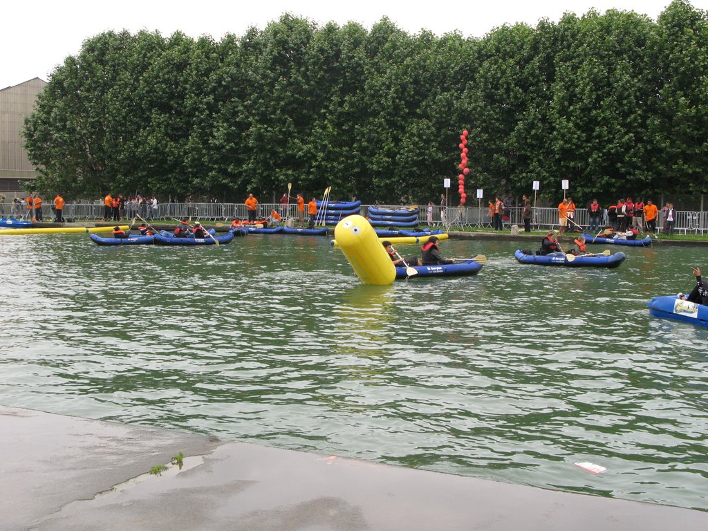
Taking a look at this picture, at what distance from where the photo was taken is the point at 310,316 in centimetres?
1767

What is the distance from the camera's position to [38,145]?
63.9m

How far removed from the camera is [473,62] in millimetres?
51438

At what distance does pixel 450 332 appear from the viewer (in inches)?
627

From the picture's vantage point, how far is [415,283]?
2395 cm

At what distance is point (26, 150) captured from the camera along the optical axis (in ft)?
250

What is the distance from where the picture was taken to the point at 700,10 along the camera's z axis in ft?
150

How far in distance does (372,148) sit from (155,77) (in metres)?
18.3

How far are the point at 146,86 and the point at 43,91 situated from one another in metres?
12.1

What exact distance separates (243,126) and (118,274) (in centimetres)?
3498

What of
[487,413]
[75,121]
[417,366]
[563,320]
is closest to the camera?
[487,413]

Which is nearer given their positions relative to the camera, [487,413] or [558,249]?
[487,413]

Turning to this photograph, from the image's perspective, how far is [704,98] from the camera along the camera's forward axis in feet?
143

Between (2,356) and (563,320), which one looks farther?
(563,320)

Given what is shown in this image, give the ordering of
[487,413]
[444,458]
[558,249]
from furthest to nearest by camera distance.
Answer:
1. [558,249]
2. [487,413]
3. [444,458]

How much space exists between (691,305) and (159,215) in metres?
48.4

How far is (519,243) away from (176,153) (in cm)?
2848

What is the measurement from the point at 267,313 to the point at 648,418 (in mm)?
9806

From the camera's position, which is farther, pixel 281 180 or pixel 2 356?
pixel 281 180

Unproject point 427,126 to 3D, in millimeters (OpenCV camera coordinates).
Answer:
(4871, -9216, 52469)

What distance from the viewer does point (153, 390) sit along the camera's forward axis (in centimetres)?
1105

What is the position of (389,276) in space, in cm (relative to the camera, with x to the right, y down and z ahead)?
(106, 32, 2362)

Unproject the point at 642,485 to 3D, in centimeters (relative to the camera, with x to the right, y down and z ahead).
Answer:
(281, 214, 773)
